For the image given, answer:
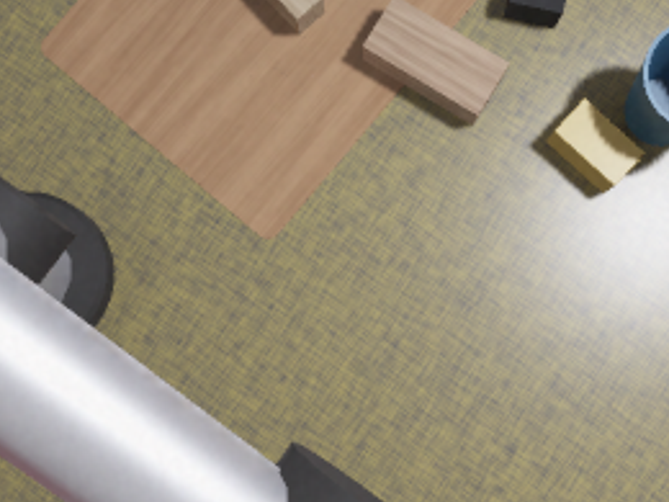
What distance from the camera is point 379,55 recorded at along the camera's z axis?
86.8cm

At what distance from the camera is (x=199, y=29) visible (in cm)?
91.0

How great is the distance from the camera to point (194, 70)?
2.974 feet

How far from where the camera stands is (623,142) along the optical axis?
0.85 meters
